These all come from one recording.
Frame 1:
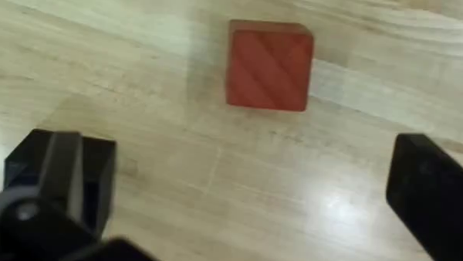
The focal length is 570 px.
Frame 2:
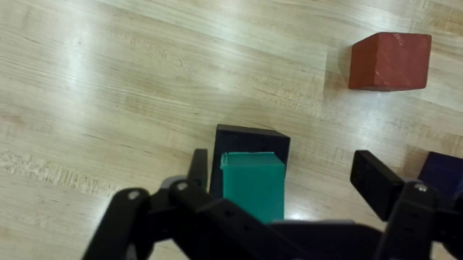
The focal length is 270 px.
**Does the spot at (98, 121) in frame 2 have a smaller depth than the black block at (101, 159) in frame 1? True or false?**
true

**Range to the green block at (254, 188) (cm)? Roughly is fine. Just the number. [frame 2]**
19

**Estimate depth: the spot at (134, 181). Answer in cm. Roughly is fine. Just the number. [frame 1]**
44

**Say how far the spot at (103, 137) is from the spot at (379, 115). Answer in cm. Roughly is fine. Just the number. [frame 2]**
32

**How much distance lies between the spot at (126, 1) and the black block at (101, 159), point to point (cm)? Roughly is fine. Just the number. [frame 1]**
12

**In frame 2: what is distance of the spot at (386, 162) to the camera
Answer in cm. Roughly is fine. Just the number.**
31

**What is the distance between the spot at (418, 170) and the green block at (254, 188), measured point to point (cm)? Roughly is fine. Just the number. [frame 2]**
23

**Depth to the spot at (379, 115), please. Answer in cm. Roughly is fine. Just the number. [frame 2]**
30

